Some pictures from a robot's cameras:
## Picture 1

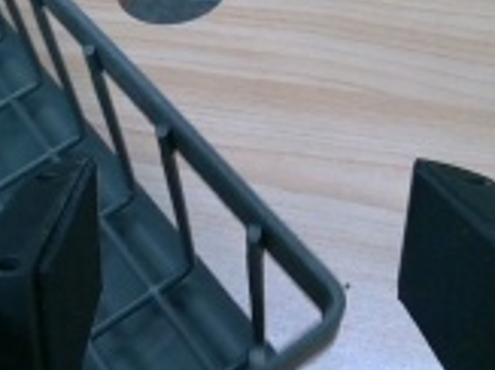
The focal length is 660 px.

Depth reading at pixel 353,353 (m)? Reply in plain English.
Close to 0.196 m.
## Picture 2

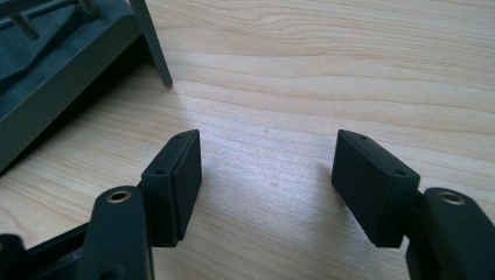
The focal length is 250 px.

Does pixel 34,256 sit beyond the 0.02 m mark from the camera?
Yes.
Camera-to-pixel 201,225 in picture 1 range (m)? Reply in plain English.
I'd say 0.222 m.
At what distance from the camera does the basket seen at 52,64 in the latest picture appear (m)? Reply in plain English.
It's about 0.095 m away.
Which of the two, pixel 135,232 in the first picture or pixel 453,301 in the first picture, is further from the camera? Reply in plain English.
Pixel 135,232 in the first picture, I'd say.
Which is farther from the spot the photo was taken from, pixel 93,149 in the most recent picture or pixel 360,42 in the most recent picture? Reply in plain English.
The more distant is pixel 360,42 in the most recent picture.
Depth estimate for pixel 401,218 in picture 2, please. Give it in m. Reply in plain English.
Looks like 0.068 m.
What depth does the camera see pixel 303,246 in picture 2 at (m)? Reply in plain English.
The camera is 0.093 m from pixel 303,246 in picture 2.
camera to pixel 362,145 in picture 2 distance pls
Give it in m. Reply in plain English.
It's 0.081 m away.
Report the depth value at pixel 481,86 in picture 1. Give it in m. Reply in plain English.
0.248 m or so.
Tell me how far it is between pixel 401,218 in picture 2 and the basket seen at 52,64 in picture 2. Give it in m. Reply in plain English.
~0.128 m
